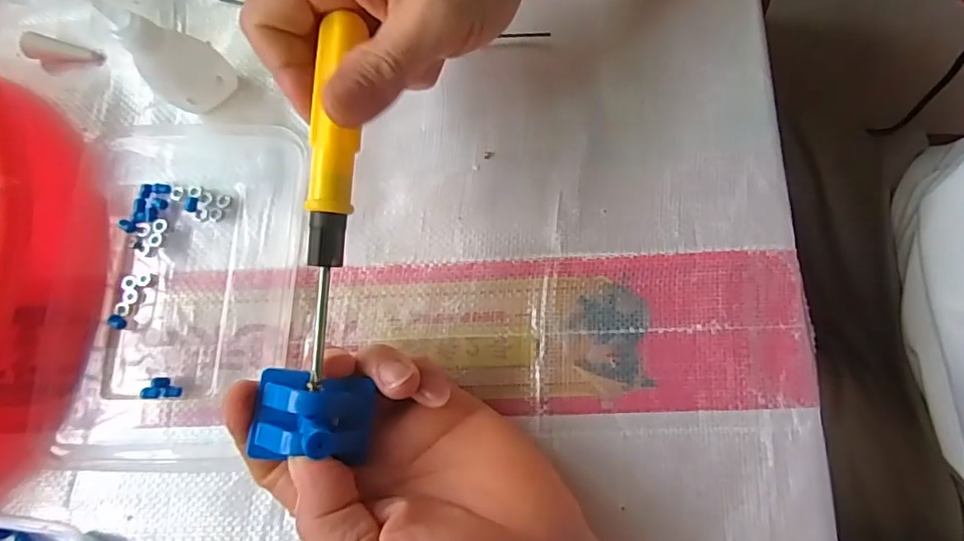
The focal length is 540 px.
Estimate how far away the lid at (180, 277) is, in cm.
27.1
